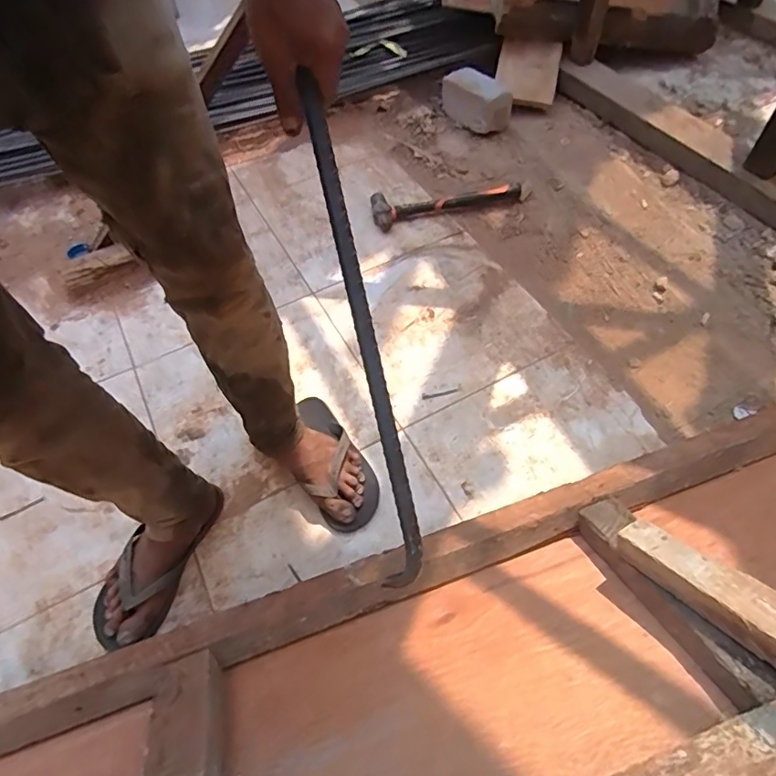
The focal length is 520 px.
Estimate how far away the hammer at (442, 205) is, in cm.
124.7
